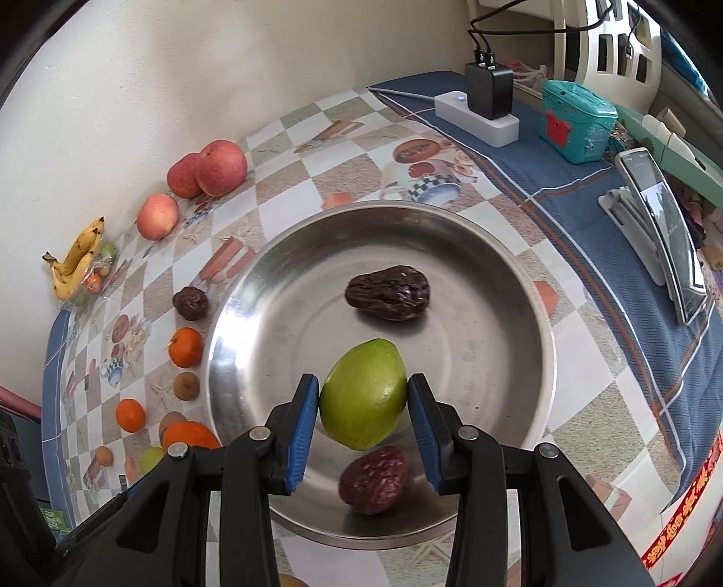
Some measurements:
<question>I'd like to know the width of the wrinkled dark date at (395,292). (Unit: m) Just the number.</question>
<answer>0.034</answer>
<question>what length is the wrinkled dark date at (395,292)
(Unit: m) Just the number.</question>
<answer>0.053</answer>
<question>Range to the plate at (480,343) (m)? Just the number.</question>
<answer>0.169</answer>
